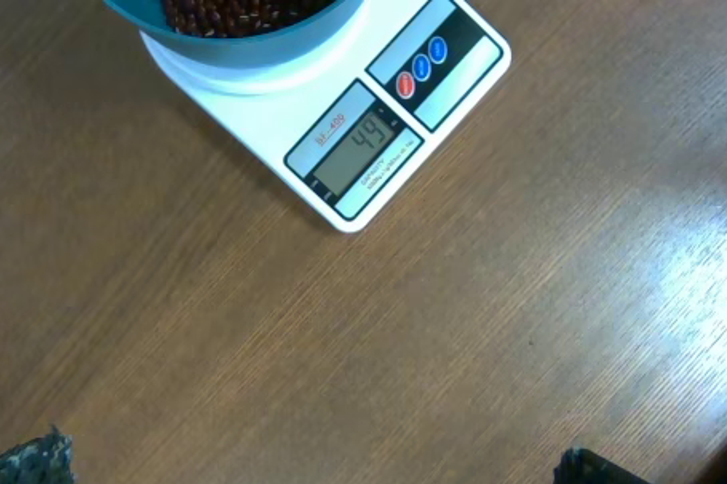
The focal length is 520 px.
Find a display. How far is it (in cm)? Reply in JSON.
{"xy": [368, 138], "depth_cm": 31.0}
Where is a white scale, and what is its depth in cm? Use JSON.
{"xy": [342, 114], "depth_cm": 30.9}
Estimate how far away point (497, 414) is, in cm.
31.5
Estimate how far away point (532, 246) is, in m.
0.32
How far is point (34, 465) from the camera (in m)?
0.08
